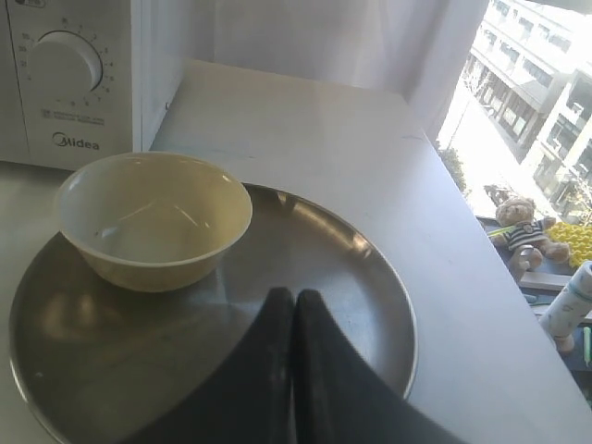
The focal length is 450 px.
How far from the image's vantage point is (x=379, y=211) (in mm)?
462

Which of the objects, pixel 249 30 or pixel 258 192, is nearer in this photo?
pixel 258 192

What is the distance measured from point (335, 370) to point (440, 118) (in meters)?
0.820

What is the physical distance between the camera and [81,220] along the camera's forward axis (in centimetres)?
31.9

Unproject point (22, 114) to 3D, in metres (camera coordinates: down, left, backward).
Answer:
(-0.069, 0.211, -0.357)

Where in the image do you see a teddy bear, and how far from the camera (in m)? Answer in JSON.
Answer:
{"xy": [524, 232], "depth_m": 1.520}

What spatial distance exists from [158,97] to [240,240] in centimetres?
19.0

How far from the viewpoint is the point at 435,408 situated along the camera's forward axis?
287 mm

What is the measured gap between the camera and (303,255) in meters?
0.374

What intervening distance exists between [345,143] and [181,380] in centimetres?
38.1

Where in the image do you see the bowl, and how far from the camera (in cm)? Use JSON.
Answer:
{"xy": [152, 216], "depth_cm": 37.5}

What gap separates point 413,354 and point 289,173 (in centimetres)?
24.6

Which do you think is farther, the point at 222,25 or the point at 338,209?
the point at 222,25

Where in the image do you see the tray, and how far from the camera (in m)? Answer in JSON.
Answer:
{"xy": [351, 277], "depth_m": 0.362}

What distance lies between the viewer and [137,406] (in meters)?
0.248

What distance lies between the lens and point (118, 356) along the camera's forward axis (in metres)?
0.270

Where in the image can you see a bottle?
[572, 304]

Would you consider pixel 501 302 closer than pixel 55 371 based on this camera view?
No

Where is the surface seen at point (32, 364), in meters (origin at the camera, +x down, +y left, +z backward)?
(0.089, 0.144, -0.253)

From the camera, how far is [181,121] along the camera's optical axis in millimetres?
541

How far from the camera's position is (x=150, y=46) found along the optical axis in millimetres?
397
